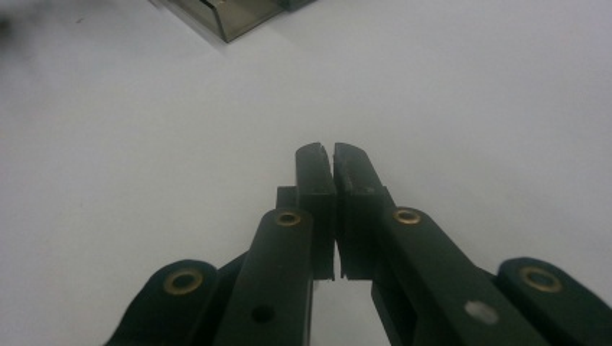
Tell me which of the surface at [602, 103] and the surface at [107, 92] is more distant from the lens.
the surface at [107, 92]
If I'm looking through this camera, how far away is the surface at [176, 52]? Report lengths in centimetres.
26.0 cm
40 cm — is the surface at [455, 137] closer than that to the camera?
yes
